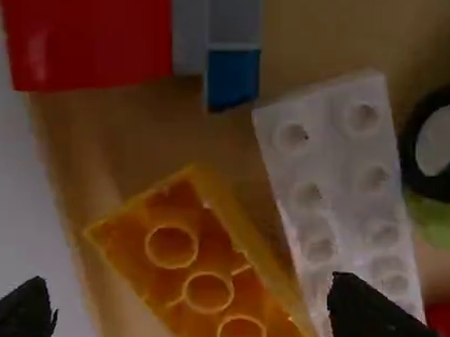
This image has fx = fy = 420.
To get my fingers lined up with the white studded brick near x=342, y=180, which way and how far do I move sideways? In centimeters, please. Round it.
4cm to the right.
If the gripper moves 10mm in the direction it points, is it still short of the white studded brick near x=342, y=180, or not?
Yes.
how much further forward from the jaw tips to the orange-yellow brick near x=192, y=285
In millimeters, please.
14mm.
